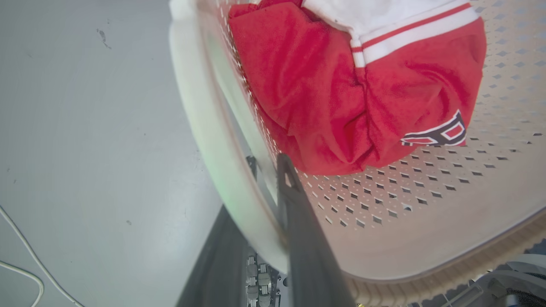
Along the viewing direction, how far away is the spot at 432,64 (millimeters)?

160 mm

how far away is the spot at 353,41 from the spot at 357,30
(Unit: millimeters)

10 mm

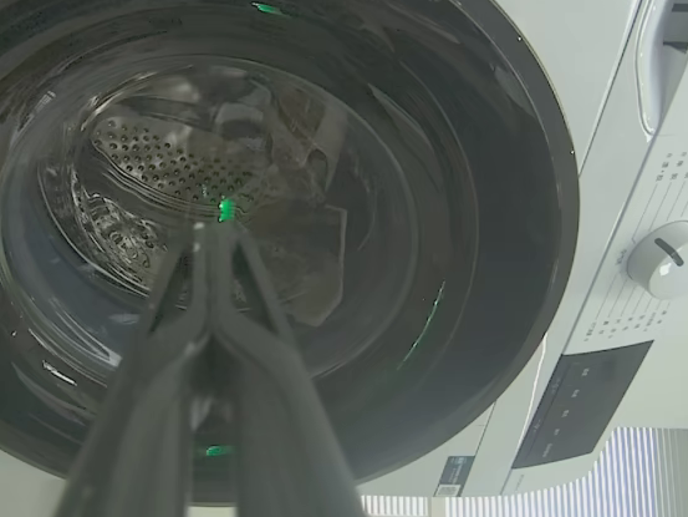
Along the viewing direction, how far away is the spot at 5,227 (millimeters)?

396 mm

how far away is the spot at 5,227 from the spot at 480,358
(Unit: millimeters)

361 mm

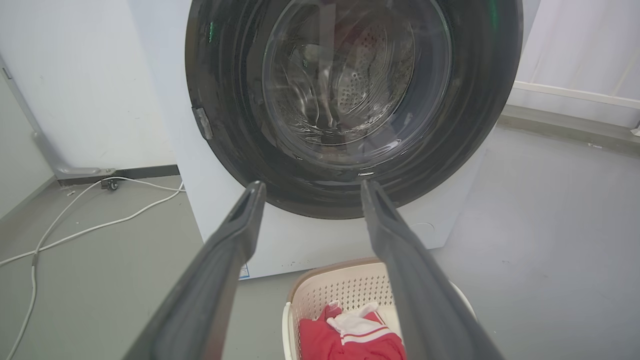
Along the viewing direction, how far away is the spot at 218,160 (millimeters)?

410 mm

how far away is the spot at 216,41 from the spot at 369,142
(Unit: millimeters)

313 mm

